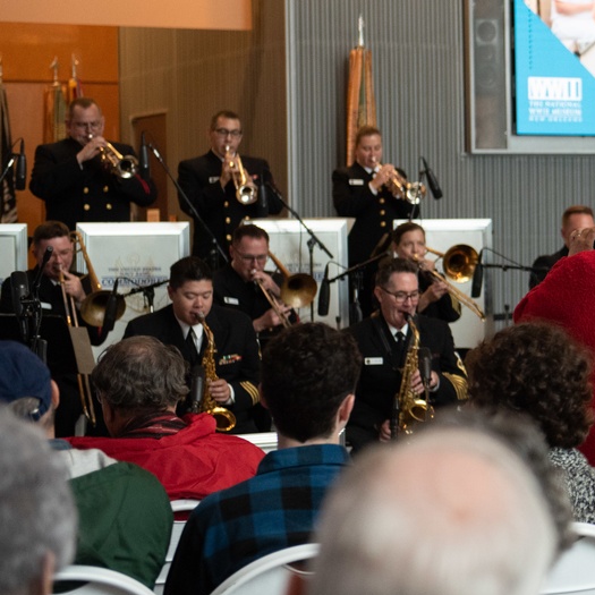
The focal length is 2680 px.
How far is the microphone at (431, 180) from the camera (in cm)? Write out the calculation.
Edges: (420, 157), (442, 198)
Actual size across the view ≈ 28.7 cm
Size in the image = √((442 - 420)² + (198 - 157)²) = 47 px
Depth = focal length × actual size / size in the image = 2680 × 28.7 / 47 = 1636.5 cm
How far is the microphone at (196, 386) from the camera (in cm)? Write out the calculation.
Edges: (199, 365), (194, 413)
Actual size across the view ≈ 16.7 cm
Size in the image = √((199 - 194)² + (413 - 365)²) = 48 px
Depth = focal length × actual size / size in the image = 2680 × 16.7 / 48 = 932.4 cm
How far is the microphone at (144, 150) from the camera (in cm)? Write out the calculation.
Edges: (142, 131), (144, 172)
Actual size across the view ≈ 22.7 cm
Size in the image = √((144 - 142)² + (172 - 131)²) = 41 px
Depth = focal length × actual size / size in the image = 2680 × 22.7 / 41 = 1483.8 cm
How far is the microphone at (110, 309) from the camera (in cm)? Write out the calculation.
Edges: (114, 281), (108, 333)
Actual size across the view ≈ 23.8 cm
Size in the image = √((114 - 108)² + (333 - 281)²) = 52 px
Depth = focal length × actual size / size in the image = 2680 × 23.8 / 52 = 1226.6 cm
